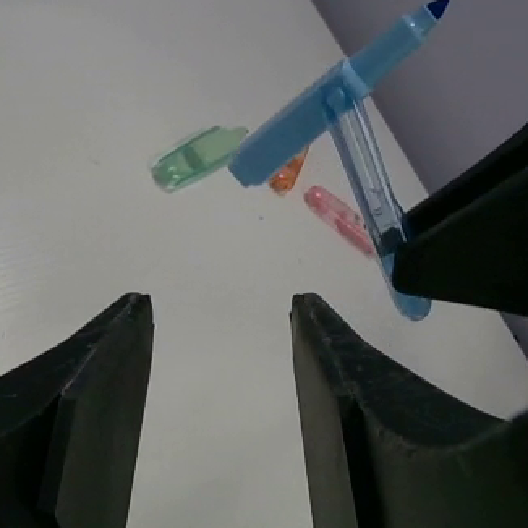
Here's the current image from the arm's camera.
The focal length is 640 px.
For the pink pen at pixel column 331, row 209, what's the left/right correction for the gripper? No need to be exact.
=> 8 centimetres to the right
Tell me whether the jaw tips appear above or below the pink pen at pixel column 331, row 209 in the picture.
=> below
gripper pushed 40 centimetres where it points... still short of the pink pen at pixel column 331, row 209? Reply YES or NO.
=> NO
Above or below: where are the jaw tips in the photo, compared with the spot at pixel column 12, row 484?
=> above
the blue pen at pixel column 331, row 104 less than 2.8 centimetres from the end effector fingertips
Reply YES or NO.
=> NO
